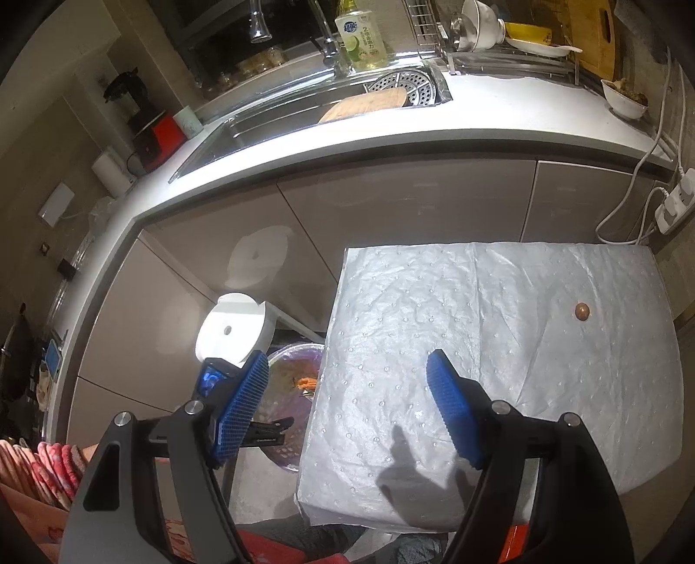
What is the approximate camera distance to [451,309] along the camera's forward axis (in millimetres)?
330

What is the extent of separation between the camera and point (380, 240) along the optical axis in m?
0.541

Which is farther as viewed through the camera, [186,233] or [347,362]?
[186,233]

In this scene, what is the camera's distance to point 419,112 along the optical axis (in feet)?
1.136

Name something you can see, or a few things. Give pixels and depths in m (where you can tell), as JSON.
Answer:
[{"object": "sink", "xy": [304, 109], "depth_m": 0.732}, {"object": "power strip", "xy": [676, 200]}, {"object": "white padded sheet", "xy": [500, 326], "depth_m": 0.295}, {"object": "small brown scrap", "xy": [582, 310]}]

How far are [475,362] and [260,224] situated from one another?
49.6 centimetres

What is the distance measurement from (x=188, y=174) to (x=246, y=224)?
22.6 centimetres

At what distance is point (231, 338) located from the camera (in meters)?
0.785

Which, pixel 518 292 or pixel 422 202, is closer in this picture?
pixel 518 292

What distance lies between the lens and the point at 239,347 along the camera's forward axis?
75.5 centimetres

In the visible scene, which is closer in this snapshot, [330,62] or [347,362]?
[347,362]

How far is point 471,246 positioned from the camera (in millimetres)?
370

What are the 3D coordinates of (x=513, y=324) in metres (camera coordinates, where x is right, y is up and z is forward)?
(0.210, -0.049, 0.289)

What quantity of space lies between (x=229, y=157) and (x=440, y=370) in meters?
0.572

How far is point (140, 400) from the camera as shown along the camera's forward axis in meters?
0.586

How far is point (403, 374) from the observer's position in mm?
306

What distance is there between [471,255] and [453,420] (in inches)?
12.91

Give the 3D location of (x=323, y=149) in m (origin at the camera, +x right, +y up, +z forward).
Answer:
(-0.035, 0.207, 0.369)
